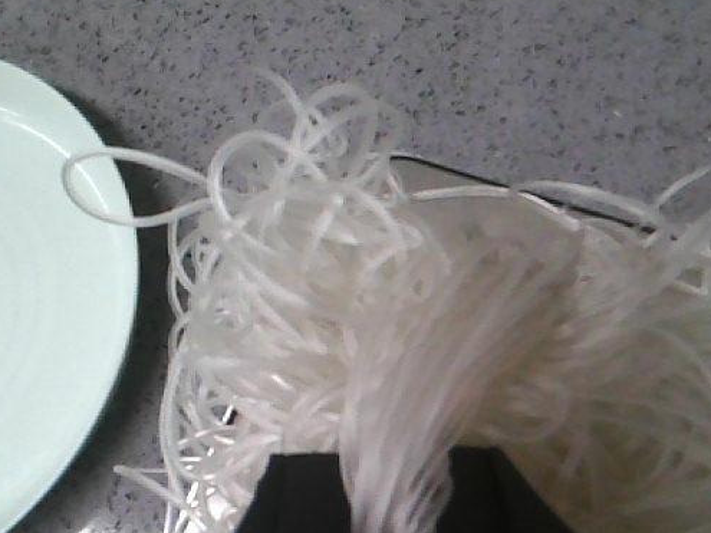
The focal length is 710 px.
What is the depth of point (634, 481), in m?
0.14
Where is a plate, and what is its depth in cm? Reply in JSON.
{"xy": [28, 283], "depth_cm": 23.5}
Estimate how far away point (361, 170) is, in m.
0.21
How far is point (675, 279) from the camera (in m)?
0.18
